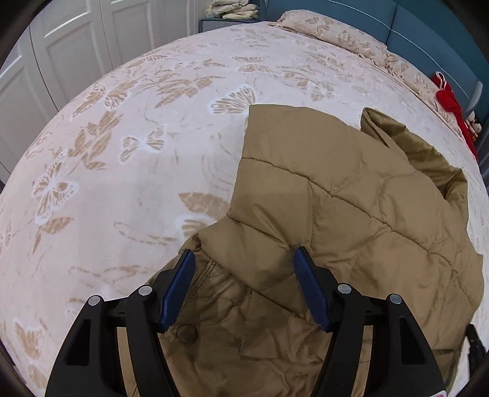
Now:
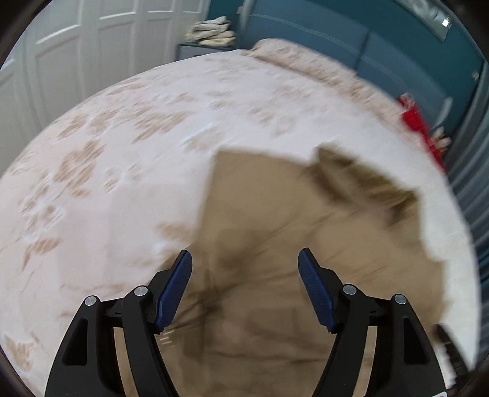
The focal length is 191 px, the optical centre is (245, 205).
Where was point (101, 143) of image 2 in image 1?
[119, 113]
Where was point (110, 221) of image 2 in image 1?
[125, 193]
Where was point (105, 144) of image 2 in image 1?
[123, 113]
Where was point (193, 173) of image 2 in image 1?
[223, 136]
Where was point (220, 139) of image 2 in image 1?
[252, 101]
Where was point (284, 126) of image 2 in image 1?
[322, 91]
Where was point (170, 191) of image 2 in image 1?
[196, 157]
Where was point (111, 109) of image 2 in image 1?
[130, 80]
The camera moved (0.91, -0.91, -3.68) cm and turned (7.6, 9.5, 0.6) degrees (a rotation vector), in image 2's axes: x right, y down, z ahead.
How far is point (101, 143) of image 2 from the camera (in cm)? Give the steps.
Match in image 1: (119, 113)
Lens distortion: too large to triangulate
Depth by eye ≈ 24.5 cm
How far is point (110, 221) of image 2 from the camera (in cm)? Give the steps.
Match in image 1: (125, 193)
Lens distortion: too large to triangulate
Depth by eye ≈ 18.4 cm
